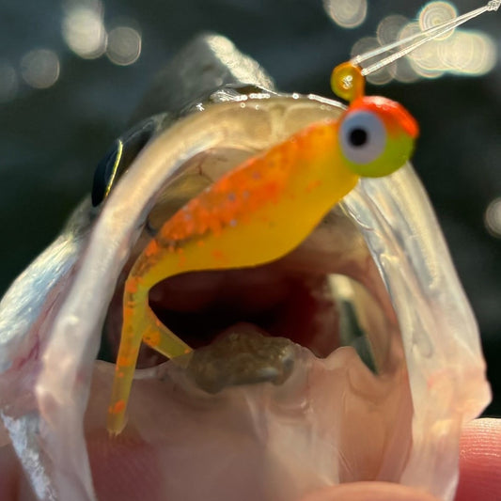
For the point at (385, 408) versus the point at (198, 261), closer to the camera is the point at (198, 261).
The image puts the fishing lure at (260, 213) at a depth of 11.1 cm.
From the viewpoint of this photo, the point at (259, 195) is 11.1 cm away.
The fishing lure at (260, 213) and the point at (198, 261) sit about 0.9 cm from each other.
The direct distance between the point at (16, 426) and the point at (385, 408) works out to 4.3 cm.
